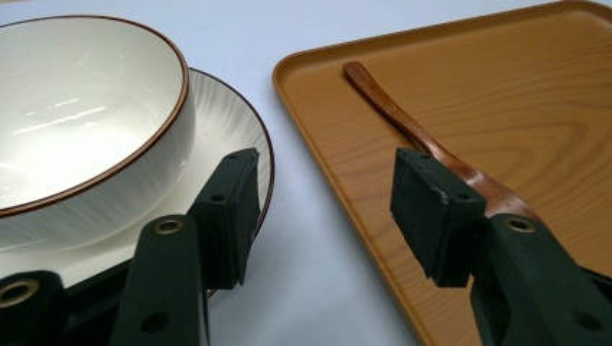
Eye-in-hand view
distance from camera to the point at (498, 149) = 0.210 m
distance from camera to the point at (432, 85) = 0.245 m
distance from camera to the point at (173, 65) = 0.138 m
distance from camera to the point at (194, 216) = 0.076 m
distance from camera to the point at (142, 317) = 0.050 m
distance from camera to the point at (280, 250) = 0.159 m
